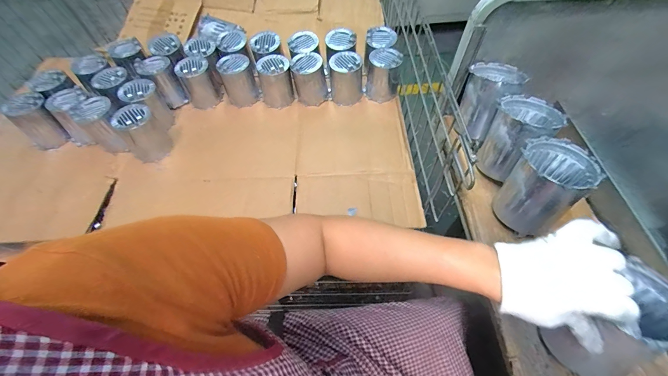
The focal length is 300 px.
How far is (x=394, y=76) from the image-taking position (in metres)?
0.813

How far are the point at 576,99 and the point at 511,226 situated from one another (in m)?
0.302

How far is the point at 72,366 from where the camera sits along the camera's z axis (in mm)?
147

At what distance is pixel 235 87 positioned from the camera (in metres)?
0.854

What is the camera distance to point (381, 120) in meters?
0.803

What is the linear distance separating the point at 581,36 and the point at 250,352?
698 mm

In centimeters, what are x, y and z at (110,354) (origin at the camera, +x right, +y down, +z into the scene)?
(-11.6, 8.6, 15.6)

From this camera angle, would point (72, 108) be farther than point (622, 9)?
Yes

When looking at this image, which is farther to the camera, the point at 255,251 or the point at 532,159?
the point at 532,159

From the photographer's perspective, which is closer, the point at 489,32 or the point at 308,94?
the point at 489,32

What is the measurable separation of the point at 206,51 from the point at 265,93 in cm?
20.3

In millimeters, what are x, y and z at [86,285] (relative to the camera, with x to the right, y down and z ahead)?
(-140, 55, 170)

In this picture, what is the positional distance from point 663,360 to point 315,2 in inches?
45.94

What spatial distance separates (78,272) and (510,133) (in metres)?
0.516

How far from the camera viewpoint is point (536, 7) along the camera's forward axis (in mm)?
480

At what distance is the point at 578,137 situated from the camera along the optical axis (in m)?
0.504

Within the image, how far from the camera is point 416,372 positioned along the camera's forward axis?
0.508m

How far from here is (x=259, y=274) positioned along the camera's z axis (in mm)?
264

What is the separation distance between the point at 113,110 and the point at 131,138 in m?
0.073

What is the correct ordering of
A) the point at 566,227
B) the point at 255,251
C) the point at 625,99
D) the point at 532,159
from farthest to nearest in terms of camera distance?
the point at 625,99, the point at 532,159, the point at 566,227, the point at 255,251

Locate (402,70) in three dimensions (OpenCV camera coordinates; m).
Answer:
(0.184, -0.317, 0.814)

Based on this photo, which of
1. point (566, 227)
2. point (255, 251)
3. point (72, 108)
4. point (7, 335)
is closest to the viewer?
point (7, 335)

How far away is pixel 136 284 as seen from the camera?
0.179 m
